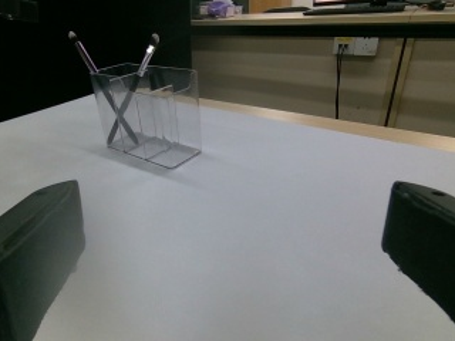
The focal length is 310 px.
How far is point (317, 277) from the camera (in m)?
0.206
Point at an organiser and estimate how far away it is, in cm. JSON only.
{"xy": [148, 111], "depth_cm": 33.0}
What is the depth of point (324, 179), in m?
0.313
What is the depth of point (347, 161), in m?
0.343
